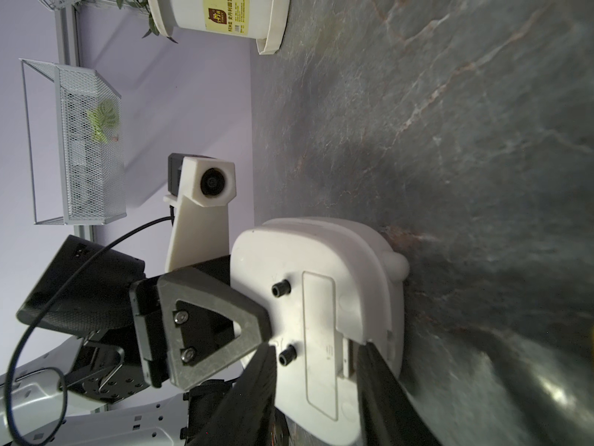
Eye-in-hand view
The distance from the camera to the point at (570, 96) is 5.6 cm.
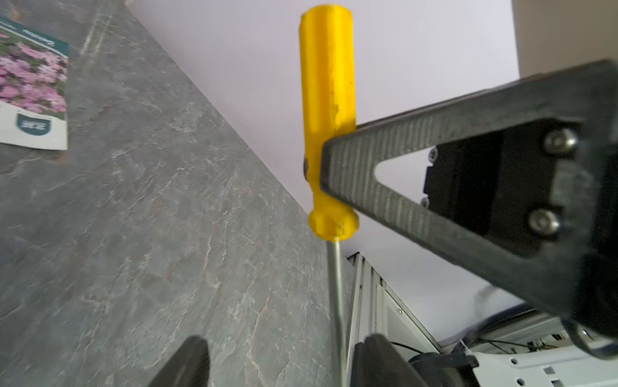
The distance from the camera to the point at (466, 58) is 46.1 cm.
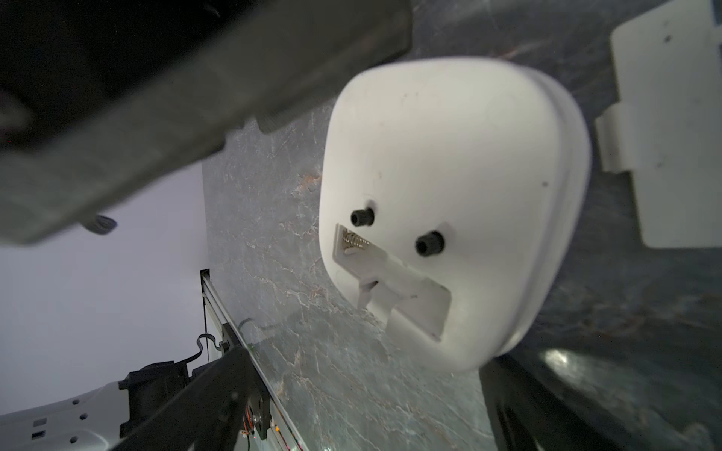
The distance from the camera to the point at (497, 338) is 6.6 cm.
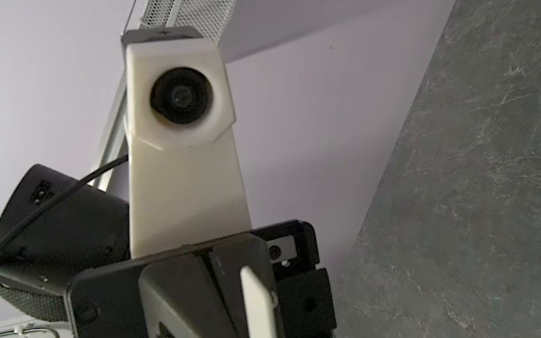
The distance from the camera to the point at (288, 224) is 20.4 cm.
